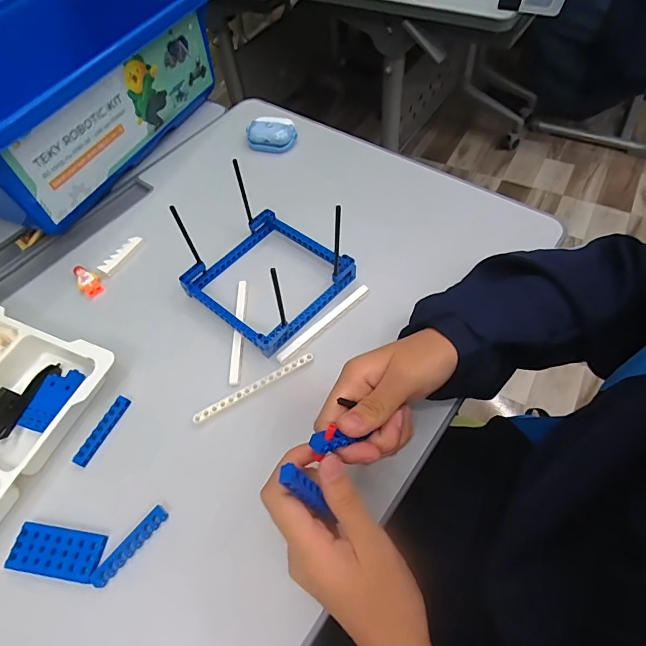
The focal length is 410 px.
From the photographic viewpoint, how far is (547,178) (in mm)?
1383

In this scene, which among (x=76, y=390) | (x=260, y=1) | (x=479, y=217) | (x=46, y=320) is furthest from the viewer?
(x=260, y=1)

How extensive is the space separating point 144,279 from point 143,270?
0.014m

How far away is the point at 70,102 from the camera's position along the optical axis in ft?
1.434

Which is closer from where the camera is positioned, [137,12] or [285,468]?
[285,468]

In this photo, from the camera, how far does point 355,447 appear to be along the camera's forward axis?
249 mm

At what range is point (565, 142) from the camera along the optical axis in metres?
1.505

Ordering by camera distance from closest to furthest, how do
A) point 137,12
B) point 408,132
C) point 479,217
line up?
1. point 479,217
2. point 137,12
3. point 408,132

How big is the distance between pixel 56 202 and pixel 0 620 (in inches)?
15.57

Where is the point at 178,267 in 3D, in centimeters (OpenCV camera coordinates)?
(-16.0, -6.1, 44.9)

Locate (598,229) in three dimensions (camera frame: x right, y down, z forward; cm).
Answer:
(87.1, -29.7, 128.6)

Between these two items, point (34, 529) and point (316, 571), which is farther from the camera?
point (34, 529)

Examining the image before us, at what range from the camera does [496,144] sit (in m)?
1.526

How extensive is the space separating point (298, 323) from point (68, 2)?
0.595 meters

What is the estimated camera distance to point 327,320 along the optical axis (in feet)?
1.320

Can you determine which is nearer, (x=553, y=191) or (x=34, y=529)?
(x=34, y=529)

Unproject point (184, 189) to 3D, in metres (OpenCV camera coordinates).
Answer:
(-0.181, -0.174, 0.529)

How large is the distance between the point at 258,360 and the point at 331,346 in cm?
7.2

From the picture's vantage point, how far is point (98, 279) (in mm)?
447

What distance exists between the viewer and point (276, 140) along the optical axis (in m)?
0.543

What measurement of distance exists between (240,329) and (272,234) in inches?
5.25

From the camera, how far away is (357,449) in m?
0.249

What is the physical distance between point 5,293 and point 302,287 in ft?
1.125
